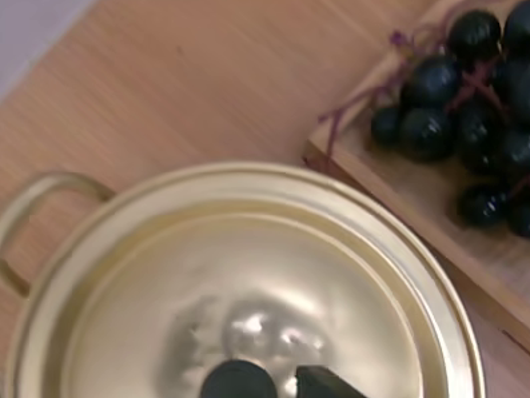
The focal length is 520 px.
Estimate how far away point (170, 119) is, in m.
0.278
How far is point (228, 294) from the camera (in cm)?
18.9
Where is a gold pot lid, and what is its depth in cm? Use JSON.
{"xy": [210, 273], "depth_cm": 19.2}
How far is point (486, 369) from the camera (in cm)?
24.9
